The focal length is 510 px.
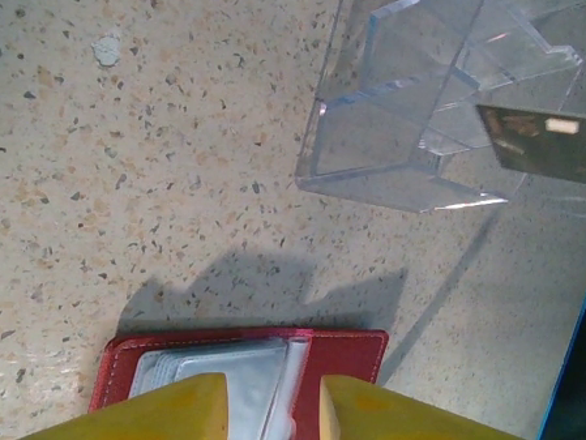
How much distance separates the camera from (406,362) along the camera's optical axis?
31.9cm

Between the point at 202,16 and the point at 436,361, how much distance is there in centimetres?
28.3

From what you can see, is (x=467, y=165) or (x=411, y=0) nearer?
(x=411, y=0)

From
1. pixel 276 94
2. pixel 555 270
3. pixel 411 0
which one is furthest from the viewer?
pixel 555 270

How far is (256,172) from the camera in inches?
7.30

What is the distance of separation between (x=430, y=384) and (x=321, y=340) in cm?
15.8

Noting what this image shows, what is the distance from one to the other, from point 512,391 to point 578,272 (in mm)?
161

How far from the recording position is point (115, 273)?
0.15 meters

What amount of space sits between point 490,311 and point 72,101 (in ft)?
1.17

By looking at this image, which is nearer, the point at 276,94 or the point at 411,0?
the point at 276,94

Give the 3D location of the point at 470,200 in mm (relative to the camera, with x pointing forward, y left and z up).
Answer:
(315, -108, 12)

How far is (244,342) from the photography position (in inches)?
7.72

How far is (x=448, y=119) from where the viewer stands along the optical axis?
0.908 feet

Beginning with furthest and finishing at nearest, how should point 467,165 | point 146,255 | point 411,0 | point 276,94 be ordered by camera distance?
point 467,165 > point 411,0 > point 276,94 > point 146,255

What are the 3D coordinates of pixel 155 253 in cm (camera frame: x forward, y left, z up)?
(16.3, 4.5, -1.1)

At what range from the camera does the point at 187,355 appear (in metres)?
0.17

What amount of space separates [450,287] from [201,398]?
28.3 cm

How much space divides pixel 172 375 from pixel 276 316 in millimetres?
61

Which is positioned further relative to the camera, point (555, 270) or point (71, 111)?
point (555, 270)

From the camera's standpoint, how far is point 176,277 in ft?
0.56

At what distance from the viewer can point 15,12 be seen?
0.12 m

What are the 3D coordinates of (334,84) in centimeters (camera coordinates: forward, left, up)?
(20.3, -1.6, 5.4)

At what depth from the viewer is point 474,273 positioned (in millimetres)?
358
